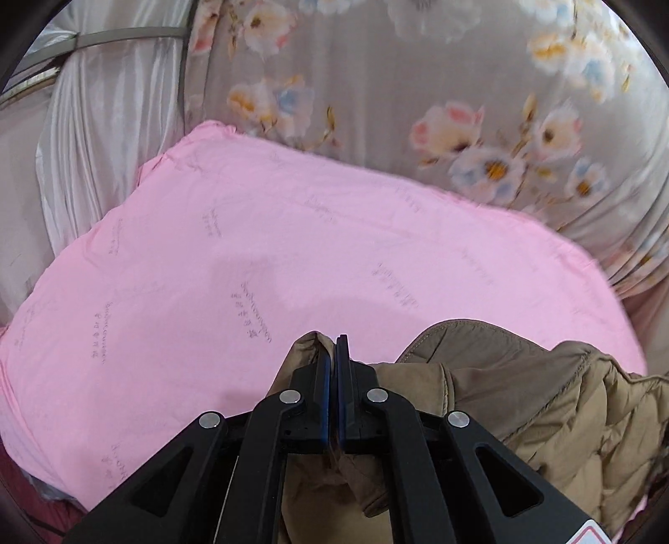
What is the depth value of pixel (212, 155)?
21.4 in.
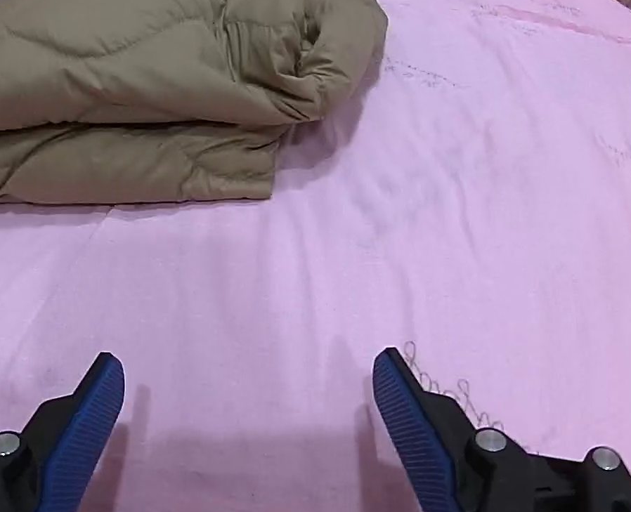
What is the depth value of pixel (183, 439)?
4.9 in.
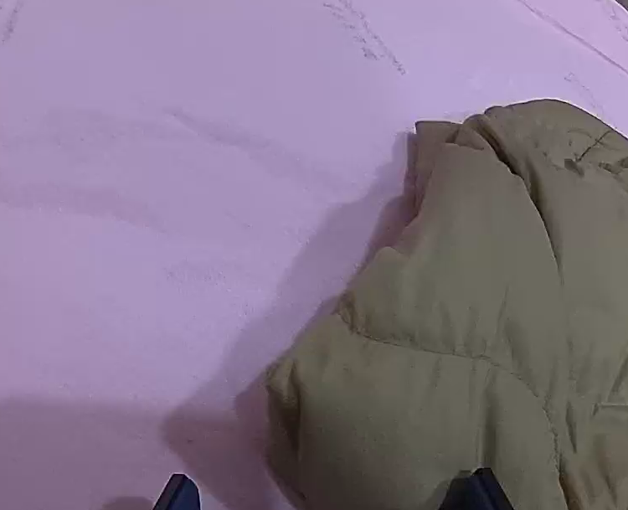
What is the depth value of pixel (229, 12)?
12.0 in.
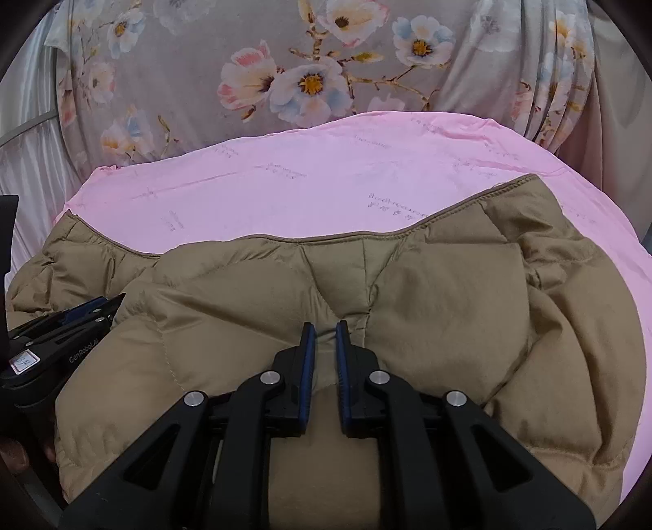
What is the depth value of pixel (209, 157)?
20.9 in.
